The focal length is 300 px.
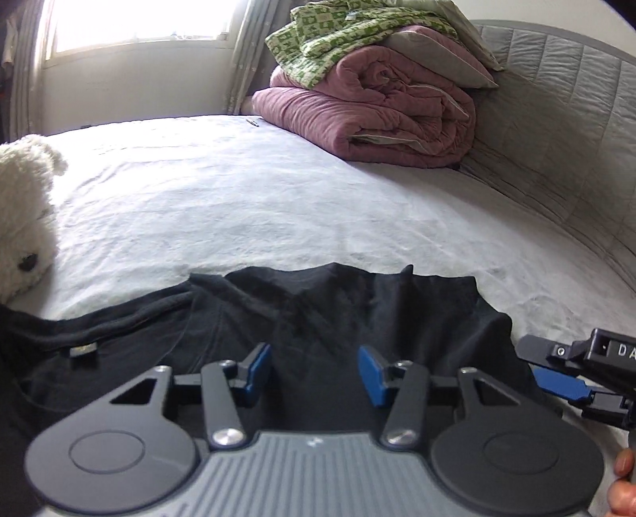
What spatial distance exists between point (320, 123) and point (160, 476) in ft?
2.368

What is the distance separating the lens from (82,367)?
0.124m

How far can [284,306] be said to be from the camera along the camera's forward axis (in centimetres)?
19.2

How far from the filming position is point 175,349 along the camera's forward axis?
15.1cm

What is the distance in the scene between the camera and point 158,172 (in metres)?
0.387

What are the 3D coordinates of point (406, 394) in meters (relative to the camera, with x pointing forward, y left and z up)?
(0.082, -0.028, -0.034)

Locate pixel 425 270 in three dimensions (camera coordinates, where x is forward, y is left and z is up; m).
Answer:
(0.281, -0.110, 0.010)

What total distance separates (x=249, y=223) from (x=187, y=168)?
0.220m

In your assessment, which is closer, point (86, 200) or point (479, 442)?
point (479, 442)

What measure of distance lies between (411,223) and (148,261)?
12.10 inches

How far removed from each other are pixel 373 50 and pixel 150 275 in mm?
678

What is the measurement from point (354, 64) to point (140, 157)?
1.636 ft

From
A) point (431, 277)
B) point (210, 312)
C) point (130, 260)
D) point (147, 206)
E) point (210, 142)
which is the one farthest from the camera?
point (210, 142)

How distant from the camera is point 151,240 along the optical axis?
9.40 inches

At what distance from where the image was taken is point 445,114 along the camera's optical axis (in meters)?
0.697

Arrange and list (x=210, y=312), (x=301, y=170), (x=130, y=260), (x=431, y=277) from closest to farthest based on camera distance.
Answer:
(x=210, y=312) → (x=130, y=260) → (x=431, y=277) → (x=301, y=170)

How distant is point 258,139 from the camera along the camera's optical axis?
662 mm

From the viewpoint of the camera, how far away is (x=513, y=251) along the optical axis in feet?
1.224

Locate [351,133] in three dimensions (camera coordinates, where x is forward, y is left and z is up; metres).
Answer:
(0.594, -0.084, 0.323)

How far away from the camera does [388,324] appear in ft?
0.639

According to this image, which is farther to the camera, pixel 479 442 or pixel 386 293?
pixel 386 293

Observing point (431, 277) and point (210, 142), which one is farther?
point (210, 142)

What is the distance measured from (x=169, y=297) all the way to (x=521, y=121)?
96.4cm
